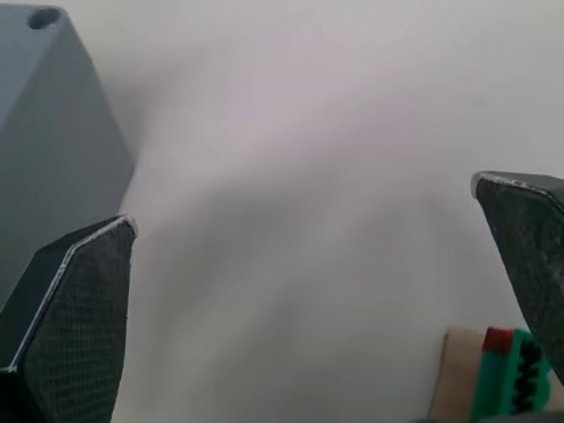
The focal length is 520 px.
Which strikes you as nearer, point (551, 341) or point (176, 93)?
point (551, 341)

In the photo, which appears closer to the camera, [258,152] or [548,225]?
[548,225]

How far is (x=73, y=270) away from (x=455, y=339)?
84 millimetres

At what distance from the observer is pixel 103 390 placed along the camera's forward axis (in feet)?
0.27

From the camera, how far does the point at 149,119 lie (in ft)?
0.49

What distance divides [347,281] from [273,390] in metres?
0.03

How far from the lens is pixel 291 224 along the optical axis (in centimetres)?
13.5

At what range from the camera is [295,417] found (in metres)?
0.11

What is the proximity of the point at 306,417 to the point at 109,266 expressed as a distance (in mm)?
53

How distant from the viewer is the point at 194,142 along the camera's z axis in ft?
0.48

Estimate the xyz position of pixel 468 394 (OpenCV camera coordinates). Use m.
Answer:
(0.038, 0.038, 0.110)

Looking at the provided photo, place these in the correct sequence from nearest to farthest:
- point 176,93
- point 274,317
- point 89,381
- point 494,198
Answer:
point 89,381 < point 494,198 < point 274,317 < point 176,93

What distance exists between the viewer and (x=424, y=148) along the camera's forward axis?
0.483 ft

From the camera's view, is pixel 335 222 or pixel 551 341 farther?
pixel 335 222

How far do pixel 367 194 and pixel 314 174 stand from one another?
0.050 feet

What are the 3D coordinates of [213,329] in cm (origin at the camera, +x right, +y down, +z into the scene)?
(-1.6, 2.7, 11.9)

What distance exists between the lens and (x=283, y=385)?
4.52 inches

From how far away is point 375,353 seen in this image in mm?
120

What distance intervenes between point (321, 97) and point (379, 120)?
1.9cm

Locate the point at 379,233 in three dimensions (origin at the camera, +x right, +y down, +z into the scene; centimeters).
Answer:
(2.5, 0.5, 13.4)

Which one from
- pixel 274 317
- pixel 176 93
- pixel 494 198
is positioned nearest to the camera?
pixel 494 198

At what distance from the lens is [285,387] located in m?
0.12

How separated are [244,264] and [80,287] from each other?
54 millimetres
